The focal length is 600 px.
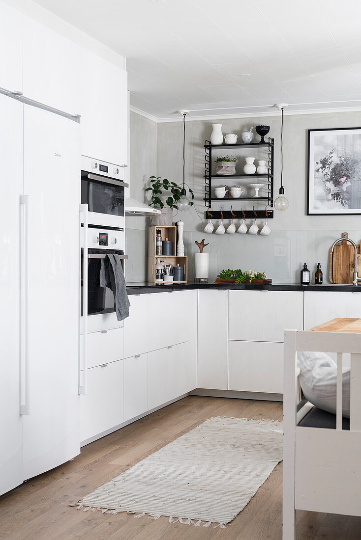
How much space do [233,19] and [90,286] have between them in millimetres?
1783

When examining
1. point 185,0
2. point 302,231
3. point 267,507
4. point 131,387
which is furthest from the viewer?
point 302,231

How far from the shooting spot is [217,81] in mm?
4766

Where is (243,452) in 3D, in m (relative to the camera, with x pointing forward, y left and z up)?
(3.48, -0.36, -1.06)

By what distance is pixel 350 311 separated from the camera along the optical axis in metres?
4.73

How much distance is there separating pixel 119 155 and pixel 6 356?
1.64 meters

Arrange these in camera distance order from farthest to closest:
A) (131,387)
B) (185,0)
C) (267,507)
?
(131,387) → (185,0) → (267,507)

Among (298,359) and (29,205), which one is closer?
(298,359)

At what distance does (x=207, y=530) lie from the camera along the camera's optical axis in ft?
8.04

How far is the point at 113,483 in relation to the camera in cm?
295

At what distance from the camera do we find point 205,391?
5.21 meters

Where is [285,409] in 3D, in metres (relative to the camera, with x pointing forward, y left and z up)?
(2.18, -0.38, -0.50)

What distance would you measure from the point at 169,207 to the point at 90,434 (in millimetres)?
2943

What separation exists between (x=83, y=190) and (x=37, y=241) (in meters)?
0.59

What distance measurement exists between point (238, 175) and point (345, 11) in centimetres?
236

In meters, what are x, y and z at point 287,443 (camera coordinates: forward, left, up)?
(2.16, -0.39, -0.62)

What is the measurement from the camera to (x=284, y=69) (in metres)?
4.48

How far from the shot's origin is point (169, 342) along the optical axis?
15.0ft

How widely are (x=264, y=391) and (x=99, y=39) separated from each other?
116 inches

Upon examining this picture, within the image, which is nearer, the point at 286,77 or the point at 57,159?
the point at 57,159

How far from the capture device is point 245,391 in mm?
5051

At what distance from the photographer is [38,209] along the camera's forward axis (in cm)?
292
